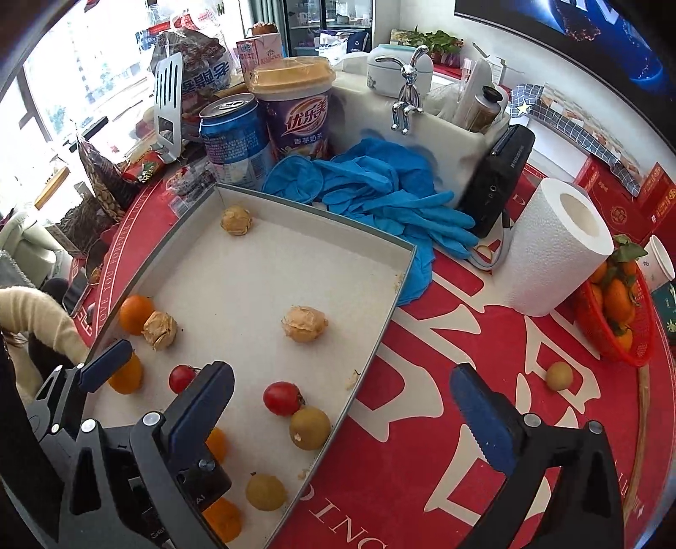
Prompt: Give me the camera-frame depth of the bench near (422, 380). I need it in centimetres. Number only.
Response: 17.2

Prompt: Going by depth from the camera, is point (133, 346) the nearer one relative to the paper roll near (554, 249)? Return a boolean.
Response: False

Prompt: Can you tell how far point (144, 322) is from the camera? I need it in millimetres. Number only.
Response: 172

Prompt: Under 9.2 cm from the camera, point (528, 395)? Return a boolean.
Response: False

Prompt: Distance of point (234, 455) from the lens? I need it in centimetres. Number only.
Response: 14.4

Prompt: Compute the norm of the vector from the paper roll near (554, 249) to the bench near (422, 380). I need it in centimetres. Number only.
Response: 13.4

